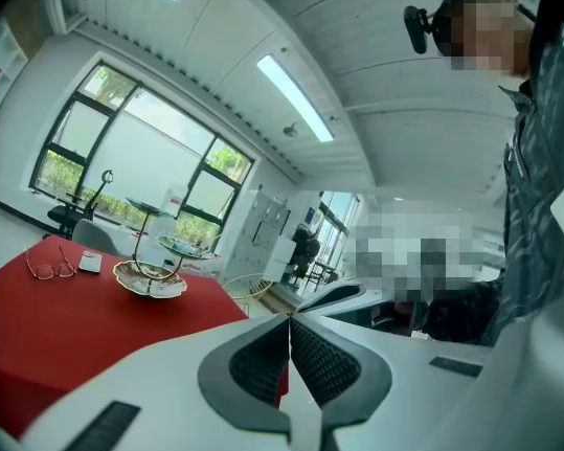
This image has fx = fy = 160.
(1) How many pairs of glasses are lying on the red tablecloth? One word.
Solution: One
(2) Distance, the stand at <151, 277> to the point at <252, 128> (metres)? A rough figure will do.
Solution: 3.2
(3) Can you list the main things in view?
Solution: There's a red-covered table with glasses, a small white item and a tiered tray, plus chairs, windows, a ceiling light, people and the gripper jaws.
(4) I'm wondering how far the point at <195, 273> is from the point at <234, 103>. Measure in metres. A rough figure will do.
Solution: 3.0
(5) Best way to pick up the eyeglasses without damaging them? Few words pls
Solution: Gently by the frame, avoiding the lenses
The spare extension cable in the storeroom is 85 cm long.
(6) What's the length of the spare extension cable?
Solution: The spare extension cable is 85 cm long.
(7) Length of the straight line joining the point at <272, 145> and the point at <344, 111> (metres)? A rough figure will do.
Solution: 2.0
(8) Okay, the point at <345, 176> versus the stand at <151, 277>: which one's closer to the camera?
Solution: stand at <151, 277>
